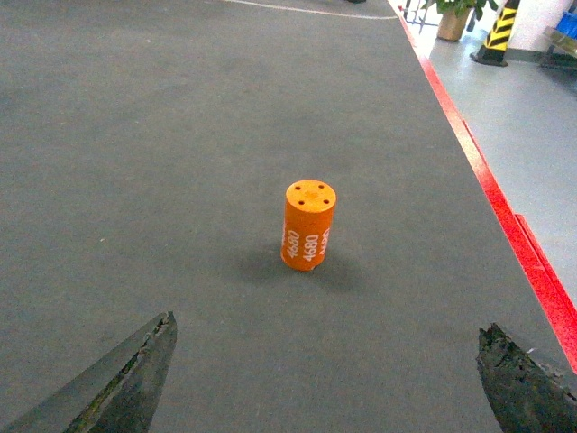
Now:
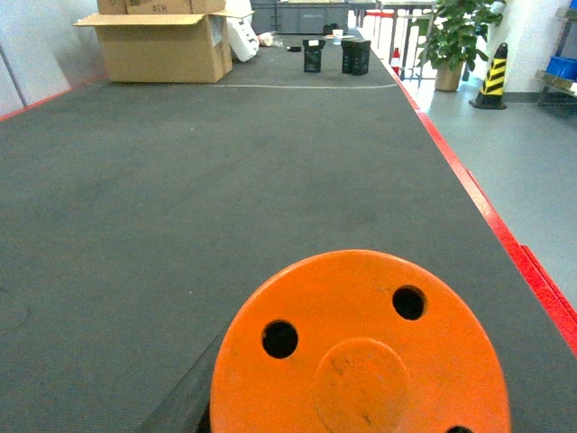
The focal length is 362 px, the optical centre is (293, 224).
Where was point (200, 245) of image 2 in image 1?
[128, 181]
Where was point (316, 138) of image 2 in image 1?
[295, 67]
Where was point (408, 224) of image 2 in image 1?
[388, 176]
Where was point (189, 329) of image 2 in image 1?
[89, 288]
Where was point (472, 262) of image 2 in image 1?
[457, 230]
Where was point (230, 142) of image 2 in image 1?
[191, 61]
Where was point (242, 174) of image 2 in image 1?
[199, 99]
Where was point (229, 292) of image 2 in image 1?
[152, 243]
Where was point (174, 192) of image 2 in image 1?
[110, 113]
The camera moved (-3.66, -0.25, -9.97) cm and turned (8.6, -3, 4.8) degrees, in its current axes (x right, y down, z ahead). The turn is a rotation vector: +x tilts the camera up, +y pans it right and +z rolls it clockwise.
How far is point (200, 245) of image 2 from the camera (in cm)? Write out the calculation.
Same point in image 1: (128, 181)
Lens distortion: small
Corrected for the turn = (128, 181) rotated by (-8.6, 3, -4.8) degrees = (150, 249)
Disparity in x = 150 - 200 = -50 px
Pixels from centre = 150 - 293 = -143 px
Depth = (focal length * move right - pixels from centre * move ahead) / disparity = (362 * (-3.66) - (-143) * (-9.97)) / (-50) = (-1324.92 - 1425.71) / (-50) = -2750.63 / (-50) = 55.0 cm
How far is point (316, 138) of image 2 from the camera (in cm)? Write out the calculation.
Same point in image 1: (295, 67)
Lens distortion: small
Corrected for the turn = (295, 67) rotated by (-8.6, 3, -4.8) degrees = (303, 127)
Disparity in x = 303 - 316 = -13 px
Pixels from centre = 303 - 293 = 10 px
Depth = (focal length * move right - pixels from centre * move ahead) / disparity = (362 * (-3.66) - 10 * (-9.97)) / (-13) = (-1324.92 - (-99.7)) / (-13) = -1225.22 / (-13) = 94.2 cm
